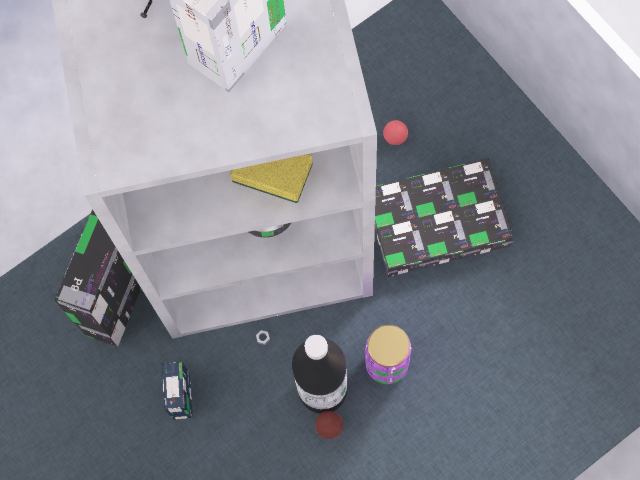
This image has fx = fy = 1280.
Please report the distance between the lens and the spot at (211,76). Round it.

140 centimetres

how far between the ball located at (395,132) and the jar located at (388,354)
Round it.

40 centimetres

Determine whether the box located at (177,390) is positioned farther from the camera than the spot at (63,2).

yes

What's the distance from my viewpoint to the jar located at (388,354)? Round it.

187 centimetres

